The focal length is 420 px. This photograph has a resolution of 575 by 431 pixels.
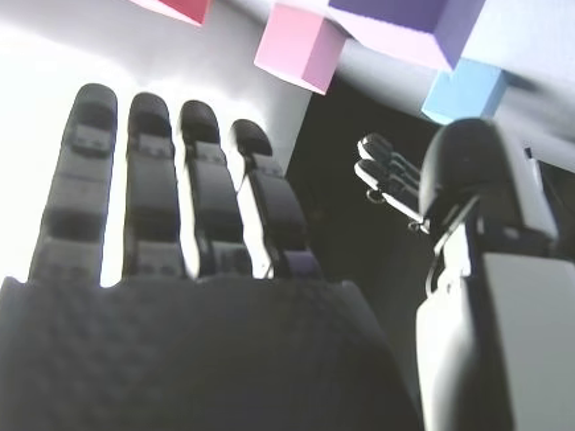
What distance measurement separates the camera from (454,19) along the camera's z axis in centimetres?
16.4

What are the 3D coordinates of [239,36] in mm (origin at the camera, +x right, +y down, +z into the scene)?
(-63, -238, 564)

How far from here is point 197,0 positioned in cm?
27.9

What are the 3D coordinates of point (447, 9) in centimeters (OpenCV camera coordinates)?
(5.9, -7.7, 15.5)

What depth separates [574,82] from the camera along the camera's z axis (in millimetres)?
288

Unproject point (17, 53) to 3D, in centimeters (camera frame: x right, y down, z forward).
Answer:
(-24.7, -14.8, 38.0)

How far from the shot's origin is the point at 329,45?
1.464 ft

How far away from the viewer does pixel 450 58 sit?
0.179 meters

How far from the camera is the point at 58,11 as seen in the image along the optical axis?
0.390 metres

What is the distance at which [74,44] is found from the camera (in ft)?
1.353

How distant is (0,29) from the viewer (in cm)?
36.0

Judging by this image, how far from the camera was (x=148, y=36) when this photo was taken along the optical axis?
0.467m
